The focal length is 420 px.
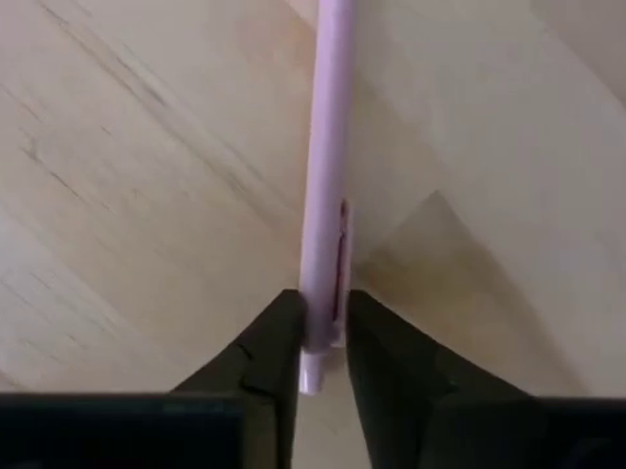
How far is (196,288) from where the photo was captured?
109mm

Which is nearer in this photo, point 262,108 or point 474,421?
point 474,421

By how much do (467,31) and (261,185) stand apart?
0.066 m

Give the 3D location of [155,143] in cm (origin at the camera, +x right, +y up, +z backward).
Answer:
(-4.0, 2.3, -10.6)

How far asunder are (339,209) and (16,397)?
7.9 centimetres

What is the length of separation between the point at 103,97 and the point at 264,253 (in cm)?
5.7

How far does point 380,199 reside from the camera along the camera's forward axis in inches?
4.37

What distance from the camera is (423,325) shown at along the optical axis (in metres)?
0.114

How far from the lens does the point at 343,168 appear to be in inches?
4.12

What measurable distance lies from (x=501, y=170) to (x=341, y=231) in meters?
0.046

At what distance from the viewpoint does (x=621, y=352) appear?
119mm

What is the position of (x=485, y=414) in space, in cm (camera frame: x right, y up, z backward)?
(1.9, -2.0, -4.6)

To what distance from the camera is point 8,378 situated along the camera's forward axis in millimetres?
106

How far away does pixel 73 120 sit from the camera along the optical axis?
10.3 centimetres

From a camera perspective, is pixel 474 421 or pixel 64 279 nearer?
pixel 474 421

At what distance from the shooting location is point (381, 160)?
0.110 metres

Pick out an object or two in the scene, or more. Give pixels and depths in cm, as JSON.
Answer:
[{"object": "pale pink pen", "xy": [325, 183], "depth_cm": 10.2}]

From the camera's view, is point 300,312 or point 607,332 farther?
point 607,332
